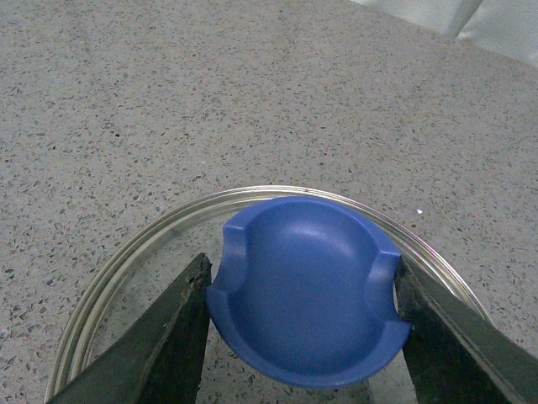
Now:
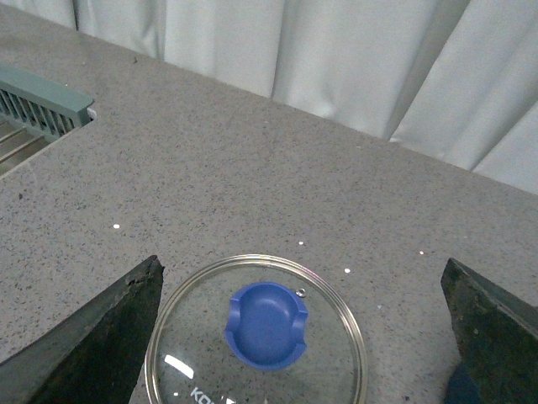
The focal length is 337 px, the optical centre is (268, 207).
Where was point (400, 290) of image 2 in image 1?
[506, 244]
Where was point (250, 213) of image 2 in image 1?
[262, 122]
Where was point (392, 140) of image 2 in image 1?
[461, 36]
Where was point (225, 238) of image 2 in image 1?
[222, 157]
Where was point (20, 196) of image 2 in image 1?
out of view
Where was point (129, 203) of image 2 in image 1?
[67, 101]
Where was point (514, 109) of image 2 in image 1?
out of view
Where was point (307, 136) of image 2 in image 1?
[342, 26]
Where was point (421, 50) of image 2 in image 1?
out of view
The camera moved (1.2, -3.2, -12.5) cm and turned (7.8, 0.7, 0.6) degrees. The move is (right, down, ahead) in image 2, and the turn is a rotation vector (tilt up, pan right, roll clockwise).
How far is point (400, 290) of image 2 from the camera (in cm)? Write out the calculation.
Match in image 1: (506, 244)
Lens distortion: small
With the camera's turn undone = (506, 244) rotated by (-7.8, -0.7, -0.6) degrees = (506, 288)
Disparity in x = 506 − 400 = 106 px
Pixels from centre = 506 − 268 = 238 px
Depth = (focal length × move right − pixels from centre × move ahead) ÷ disparity = (337 × 1.2 − 238 × (-12.5)) ÷ 106 = (404.4 − (-2975)) ÷ 106 = 3379.4 ÷ 106 = 31.9 cm
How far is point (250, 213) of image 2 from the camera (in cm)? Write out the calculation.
Match in image 1: (262, 122)
Lens distortion: small
With the camera's turn undone = (262, 122) rotated by (-7.8, -0.7, -0.6) degrees = (257, 170)
Disparity in y = 170 − 213 = -43 px
Pixels from centre = 170 − 207 = -37 px
Depth = (focal length × move down − pixels from centre × move ahead) ÷ disparity = (337 × (-3.2) − (-37) × (-12.5)) ÷ (-43) = (-1078.4 − 462.5) ÷ (-43) = -1540.9 ÷ (-43) = 35.8 cm
